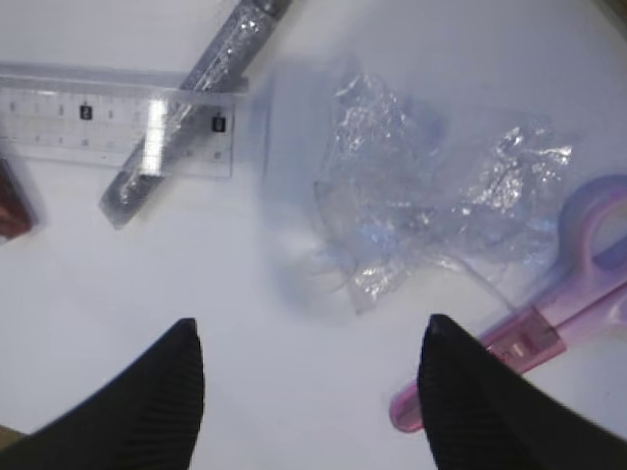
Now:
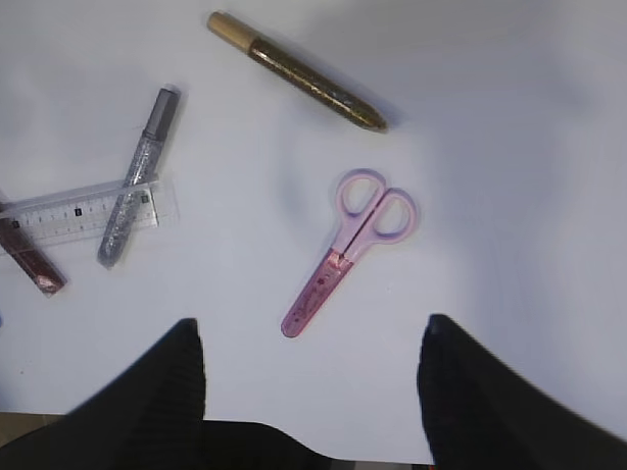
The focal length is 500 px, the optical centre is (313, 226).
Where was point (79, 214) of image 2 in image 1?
[86, 117]
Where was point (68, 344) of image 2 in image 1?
[22, 320]
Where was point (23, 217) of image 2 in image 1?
out of view
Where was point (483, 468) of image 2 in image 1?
on the gripper
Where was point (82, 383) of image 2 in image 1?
[31, 384]
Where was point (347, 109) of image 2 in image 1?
out of view
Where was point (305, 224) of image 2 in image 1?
[498, 251]
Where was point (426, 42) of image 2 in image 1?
out of view
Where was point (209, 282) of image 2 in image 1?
[286, 296]
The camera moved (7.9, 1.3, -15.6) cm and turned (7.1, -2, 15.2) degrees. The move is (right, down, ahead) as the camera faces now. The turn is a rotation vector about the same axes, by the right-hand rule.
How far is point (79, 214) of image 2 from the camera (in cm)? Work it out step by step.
Same point in image 1: (86, 117)
Lens distortion: small
With the camera's turn undone = (86, 117) rotated by (-7.1, 2, -15.2) degrees = (97, 240)
Disparity in y = 240 - 214 = 26 px
Pixels from centre = 240 - 226 = 14 px
Depth = (focal length * move down - pixels from centre * move ahead) / disparity = (500 * 1.3 - 14 * (-15.6)) / 26 = (650 - (-218.4)) / 26 = 868.4 / 26 = 33.4 cm
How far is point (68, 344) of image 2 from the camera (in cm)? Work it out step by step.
Same point in image 1: (22, 320)
Lens distortion: small
With the camera's turn undone = (22, 320) rotated by (-7.1, 2, -15.2) degrees = (77, 456)
Disparity in y = 456 - 344 = 112 px
Pixels from centre = 456 - 226 = 230 px
Depth = (focal length * move down - pixels from centre * move ahead) / disparity = (500 * 1.3 - 230 * (-15.6)) / 112 = (650 - (-3588)) / 112 = 4238 / 112 = 37.8 cm
